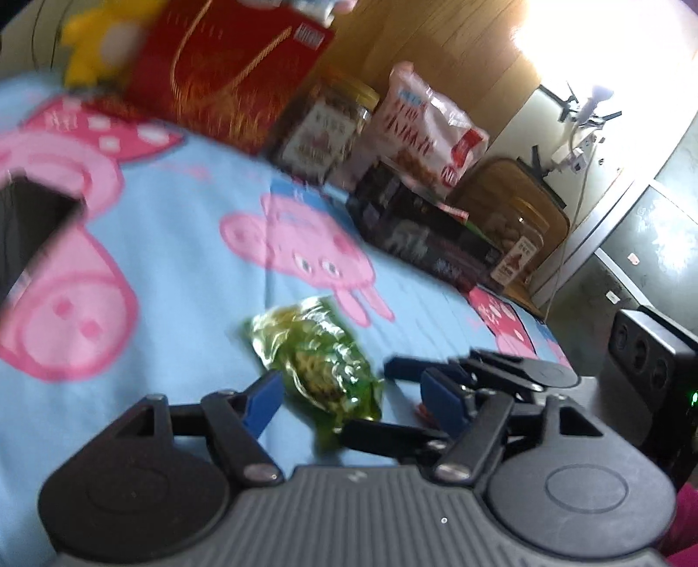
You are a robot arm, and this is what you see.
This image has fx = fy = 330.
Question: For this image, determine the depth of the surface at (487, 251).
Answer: Roughly 417 mm.

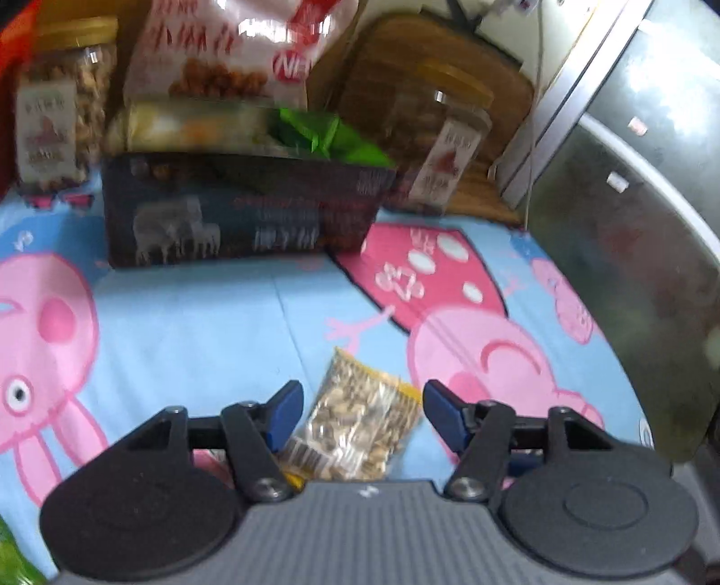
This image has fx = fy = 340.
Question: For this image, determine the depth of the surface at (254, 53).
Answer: Roughly 230 mm.

